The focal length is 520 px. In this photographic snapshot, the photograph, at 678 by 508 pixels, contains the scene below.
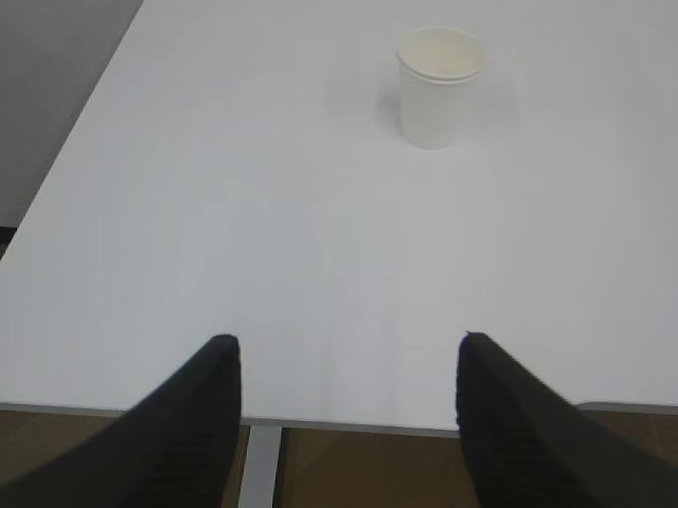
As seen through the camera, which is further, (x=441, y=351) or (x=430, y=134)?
(x=430, y=134)

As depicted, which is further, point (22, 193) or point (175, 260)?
point (22, 193)

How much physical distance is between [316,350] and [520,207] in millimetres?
215

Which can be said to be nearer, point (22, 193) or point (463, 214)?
point (463, 214)

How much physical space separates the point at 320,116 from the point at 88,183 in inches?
8.83

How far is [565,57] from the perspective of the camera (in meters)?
0.577

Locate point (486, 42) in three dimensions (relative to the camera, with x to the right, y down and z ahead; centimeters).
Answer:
(16.8, -22.0, 59.6)

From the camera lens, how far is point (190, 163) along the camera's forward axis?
48.4cm

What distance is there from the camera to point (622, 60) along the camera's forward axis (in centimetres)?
57.0

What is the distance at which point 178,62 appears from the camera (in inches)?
22.92

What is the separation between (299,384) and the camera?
0.349 metres

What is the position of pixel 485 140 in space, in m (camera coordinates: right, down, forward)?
(0.140, -0.092, 0.498)

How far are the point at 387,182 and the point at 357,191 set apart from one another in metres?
0.029

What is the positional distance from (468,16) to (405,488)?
844 millimetres

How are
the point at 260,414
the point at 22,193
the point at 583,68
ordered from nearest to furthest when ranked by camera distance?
the point at 260,414
the point at 583,68
the point at 22,193

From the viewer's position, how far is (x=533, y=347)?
1.195ft

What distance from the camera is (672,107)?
521mm

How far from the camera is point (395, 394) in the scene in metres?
0.344

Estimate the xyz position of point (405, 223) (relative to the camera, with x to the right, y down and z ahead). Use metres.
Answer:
(0.055, -0.011, 0.435)

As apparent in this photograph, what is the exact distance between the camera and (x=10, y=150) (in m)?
0.925

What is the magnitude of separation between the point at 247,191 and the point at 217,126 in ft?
0.312

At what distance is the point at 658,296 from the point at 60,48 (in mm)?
841

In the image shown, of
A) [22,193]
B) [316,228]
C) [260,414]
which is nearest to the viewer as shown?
[260,414]
